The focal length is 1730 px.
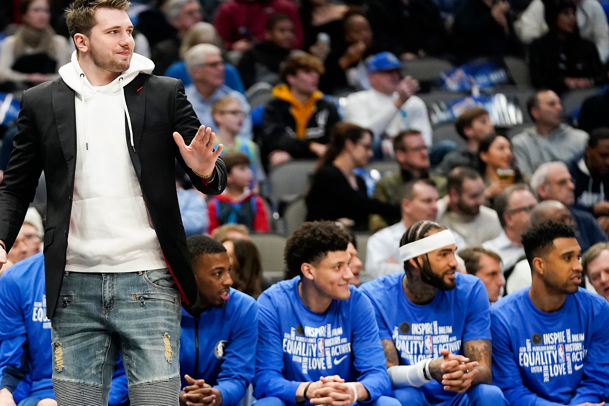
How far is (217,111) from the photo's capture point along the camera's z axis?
13.5 meters

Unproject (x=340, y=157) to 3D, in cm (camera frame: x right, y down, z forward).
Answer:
(27, -34, 1314)

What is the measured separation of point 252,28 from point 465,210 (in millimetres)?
6544

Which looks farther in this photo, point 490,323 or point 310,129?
point 310,129

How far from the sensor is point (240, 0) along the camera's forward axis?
1831 centimetres

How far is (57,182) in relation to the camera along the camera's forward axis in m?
5.43

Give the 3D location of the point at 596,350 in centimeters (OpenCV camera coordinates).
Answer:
(142, 72, 843)

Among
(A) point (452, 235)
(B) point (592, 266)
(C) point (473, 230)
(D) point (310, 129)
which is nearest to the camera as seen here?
(A) point (452, 235)

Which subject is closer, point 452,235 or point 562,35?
point 452,235

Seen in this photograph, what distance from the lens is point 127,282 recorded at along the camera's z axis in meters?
5.31

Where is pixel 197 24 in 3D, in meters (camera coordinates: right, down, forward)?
(-1.00, -1.67, 16.18)

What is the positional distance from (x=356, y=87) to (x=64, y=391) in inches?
491

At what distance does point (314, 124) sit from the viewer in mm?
15265

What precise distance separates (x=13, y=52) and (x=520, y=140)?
4586 millimetres

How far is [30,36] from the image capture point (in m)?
15.6

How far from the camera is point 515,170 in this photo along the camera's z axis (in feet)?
44.5

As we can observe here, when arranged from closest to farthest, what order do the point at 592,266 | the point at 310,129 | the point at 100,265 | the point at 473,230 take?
1. the point at 100,265
2. the point at 592,266
3. the point at 473,230
4. the point at 310,129

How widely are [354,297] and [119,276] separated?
9.90ft

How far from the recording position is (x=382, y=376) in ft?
25.7

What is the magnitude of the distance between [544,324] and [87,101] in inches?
143

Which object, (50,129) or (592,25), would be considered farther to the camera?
(592,25)

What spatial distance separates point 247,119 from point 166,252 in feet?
31.8

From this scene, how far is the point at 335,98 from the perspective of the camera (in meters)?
16.7
